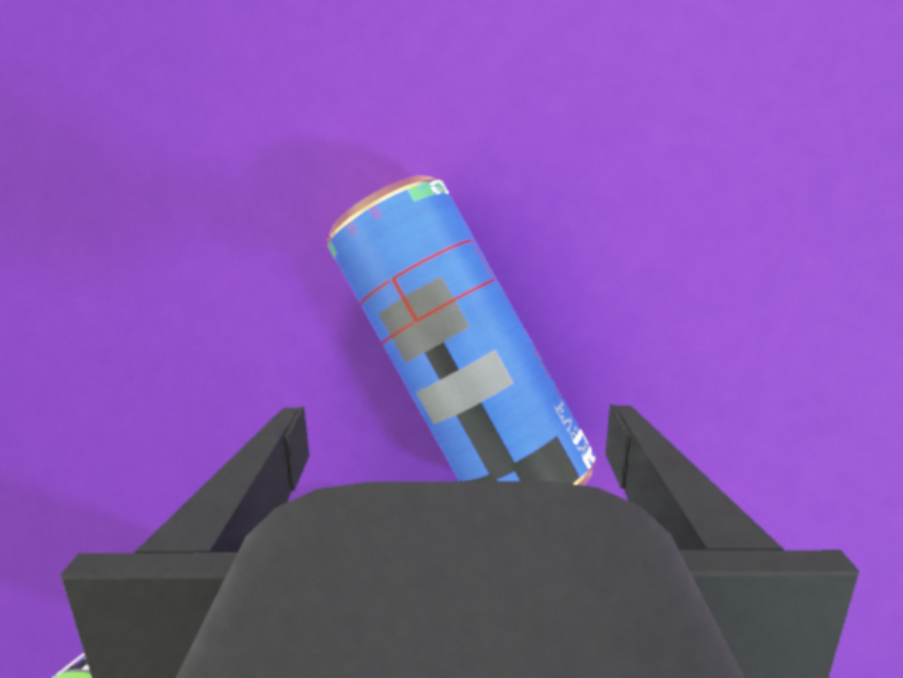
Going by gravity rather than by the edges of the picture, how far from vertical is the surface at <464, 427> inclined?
77°
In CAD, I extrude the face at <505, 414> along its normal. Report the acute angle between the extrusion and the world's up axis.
21°
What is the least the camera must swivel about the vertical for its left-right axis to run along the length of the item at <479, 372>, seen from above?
60°
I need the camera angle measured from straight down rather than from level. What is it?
16°
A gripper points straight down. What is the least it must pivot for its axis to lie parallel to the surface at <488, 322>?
42°
